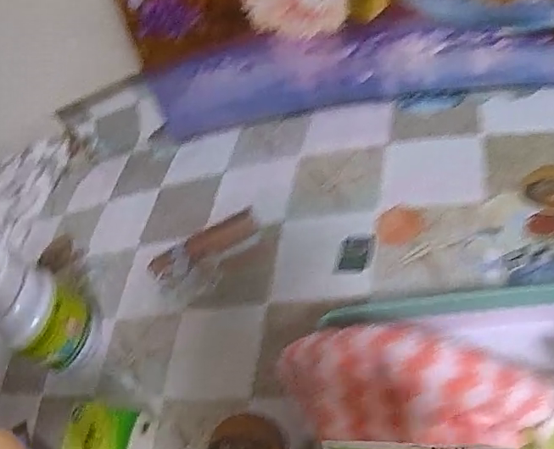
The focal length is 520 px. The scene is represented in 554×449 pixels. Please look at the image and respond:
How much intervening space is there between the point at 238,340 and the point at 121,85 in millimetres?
334

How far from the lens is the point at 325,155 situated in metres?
0.385

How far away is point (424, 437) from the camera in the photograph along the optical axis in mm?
186

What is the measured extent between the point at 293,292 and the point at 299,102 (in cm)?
17.5

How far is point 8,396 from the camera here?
0.398 metres

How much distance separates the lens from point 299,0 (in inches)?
14.61

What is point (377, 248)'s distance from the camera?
0.313 m

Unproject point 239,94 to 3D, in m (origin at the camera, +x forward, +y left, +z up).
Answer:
(0.436, 0.035, 0.111)

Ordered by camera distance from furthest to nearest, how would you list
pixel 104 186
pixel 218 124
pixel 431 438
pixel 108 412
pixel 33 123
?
pixel 33 123
pixel 104 186
pixel 218 124
pixel 108 412
pixel 431 438

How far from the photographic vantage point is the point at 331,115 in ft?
1.353

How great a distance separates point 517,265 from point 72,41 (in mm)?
535

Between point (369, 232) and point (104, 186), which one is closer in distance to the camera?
point (369, 232)

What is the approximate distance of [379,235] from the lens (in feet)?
1.044

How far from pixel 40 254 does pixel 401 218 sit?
36.3 cm

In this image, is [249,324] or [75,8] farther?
[75,8]

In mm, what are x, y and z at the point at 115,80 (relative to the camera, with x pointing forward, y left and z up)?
(521, 174, 157)

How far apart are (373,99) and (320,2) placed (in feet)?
0.295

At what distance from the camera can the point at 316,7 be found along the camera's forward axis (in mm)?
371

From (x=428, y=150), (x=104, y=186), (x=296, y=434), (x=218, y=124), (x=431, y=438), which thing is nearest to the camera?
(x=431, y=438)

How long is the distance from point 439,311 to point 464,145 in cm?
13.9

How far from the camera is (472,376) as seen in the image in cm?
18.4

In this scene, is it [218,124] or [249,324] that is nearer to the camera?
[249,324]

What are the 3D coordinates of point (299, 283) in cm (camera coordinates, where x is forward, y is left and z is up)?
(32.3, -1.4, -3.7)
